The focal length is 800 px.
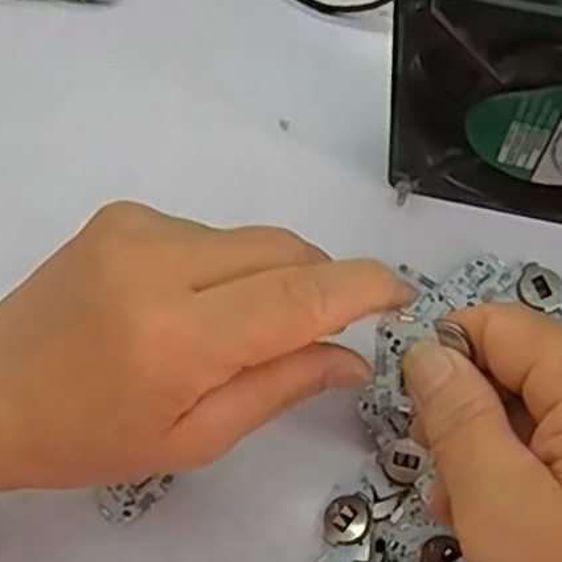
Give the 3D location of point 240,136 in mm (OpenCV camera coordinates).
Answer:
(-17, -63, 366)

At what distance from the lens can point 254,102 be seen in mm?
372

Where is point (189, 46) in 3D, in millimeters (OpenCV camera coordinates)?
(-41, -106, 387)

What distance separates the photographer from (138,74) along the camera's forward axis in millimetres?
381

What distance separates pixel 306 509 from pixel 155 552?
60 millimetres

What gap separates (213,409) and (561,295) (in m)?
0.166

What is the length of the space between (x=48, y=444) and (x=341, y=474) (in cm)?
12.7

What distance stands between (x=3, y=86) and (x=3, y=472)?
0.215 m

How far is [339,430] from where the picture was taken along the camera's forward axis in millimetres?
309

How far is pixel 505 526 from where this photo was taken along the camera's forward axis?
0.181m

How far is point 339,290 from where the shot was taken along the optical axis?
21.4cm

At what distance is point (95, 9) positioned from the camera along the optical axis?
0.400m

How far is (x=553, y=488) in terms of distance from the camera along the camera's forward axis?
0.585 feet

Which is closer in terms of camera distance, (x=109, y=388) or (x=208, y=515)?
(x=109, y=388)

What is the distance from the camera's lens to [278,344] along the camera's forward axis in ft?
0.687

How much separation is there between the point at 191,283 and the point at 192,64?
20.2 centimetres

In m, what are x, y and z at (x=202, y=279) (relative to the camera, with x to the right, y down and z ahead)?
(-0.020, 0.000, 0.210)

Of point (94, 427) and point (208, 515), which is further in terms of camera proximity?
point (208, 515)

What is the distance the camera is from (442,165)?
0.329 metres

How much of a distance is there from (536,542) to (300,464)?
14.2cm
